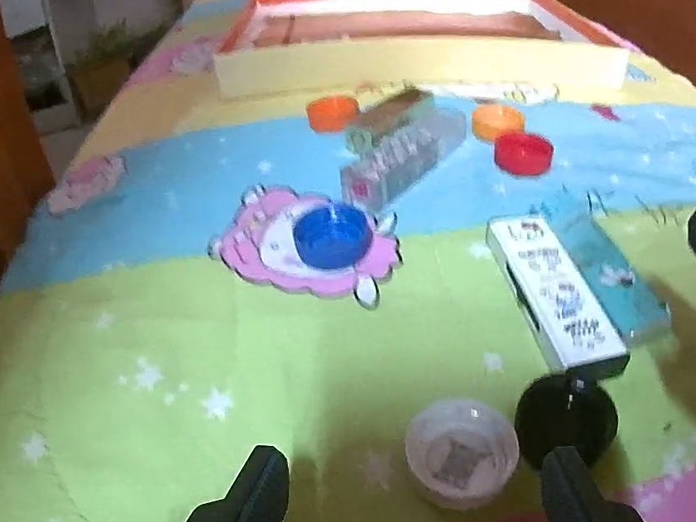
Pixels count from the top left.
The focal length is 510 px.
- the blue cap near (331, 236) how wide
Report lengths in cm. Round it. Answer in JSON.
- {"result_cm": 3}
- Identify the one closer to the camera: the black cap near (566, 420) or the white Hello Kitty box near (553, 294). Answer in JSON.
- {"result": "black cap"}
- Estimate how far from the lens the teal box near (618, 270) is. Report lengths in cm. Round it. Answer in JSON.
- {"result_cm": 19}
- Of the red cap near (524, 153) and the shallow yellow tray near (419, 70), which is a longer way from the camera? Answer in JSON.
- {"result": "shallow yellow tray"}
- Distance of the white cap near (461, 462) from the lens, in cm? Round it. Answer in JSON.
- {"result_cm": 14}
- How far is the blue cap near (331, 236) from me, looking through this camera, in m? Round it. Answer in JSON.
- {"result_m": 0.20}
